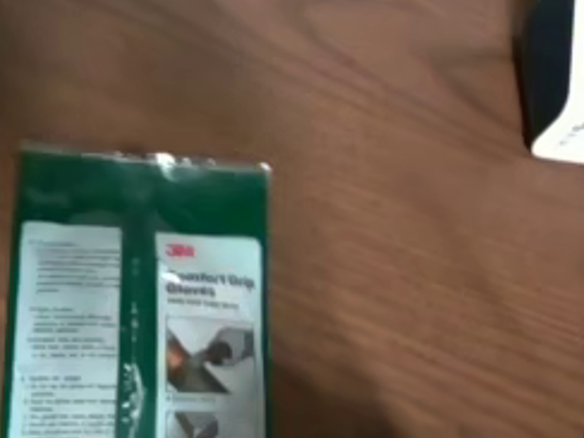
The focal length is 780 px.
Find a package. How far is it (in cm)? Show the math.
Location: (135, 408)
Endpoints: (5, 377), (267, 396)
Apparent span = √((267 − 5)² + (396 − 377)²) = 263 px
Real span ≈ 13.7 cm
Depth = focal length × real span ÷ apparent span = 780 × 13.7 ÷ 263 = 40.6 cm
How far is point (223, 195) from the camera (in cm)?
45.6
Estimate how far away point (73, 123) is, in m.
0.45
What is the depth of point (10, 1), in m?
0.46
